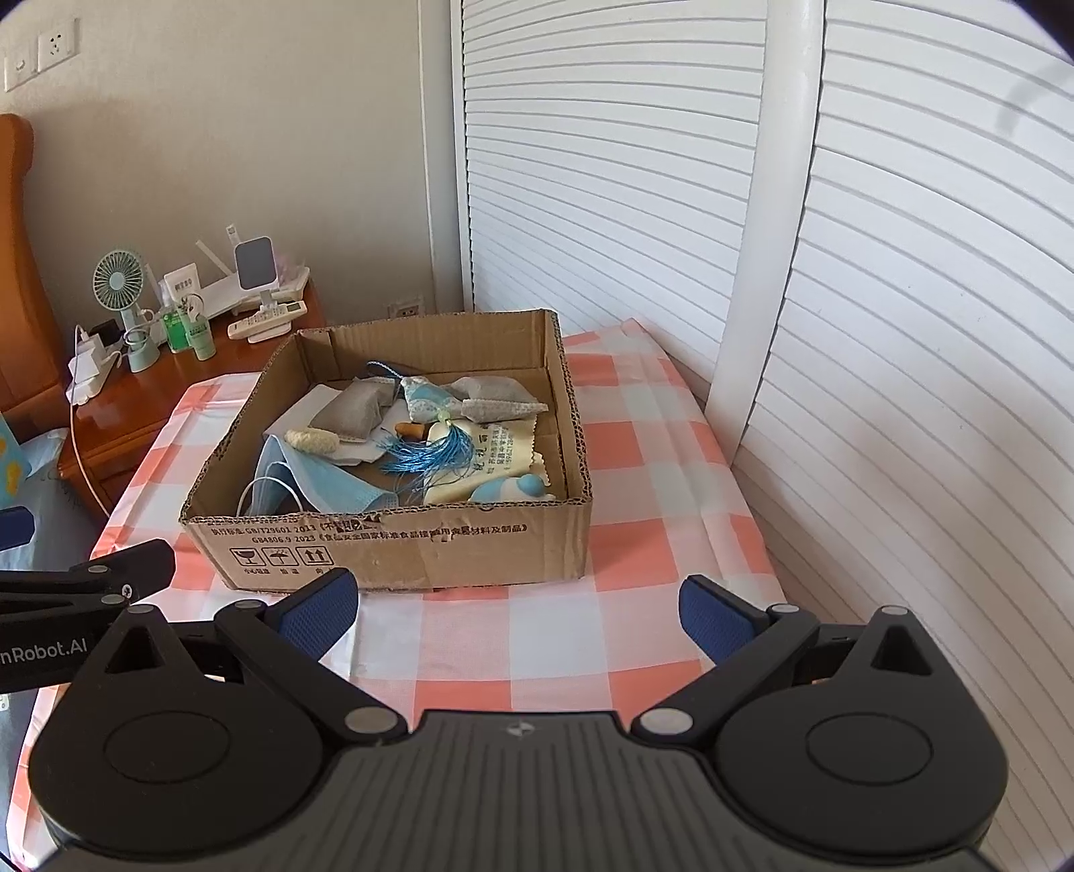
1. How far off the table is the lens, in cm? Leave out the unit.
27.5
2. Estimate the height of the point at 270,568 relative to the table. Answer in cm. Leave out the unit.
3.3
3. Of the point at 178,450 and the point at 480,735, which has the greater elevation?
point at 480,735
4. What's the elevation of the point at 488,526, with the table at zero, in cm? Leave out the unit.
6.5
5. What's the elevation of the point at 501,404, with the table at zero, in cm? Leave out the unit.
4.1
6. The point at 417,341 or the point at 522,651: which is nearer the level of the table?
point at 522,651
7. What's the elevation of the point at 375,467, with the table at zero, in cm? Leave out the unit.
1.9
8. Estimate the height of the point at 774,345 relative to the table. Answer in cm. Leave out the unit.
9.1
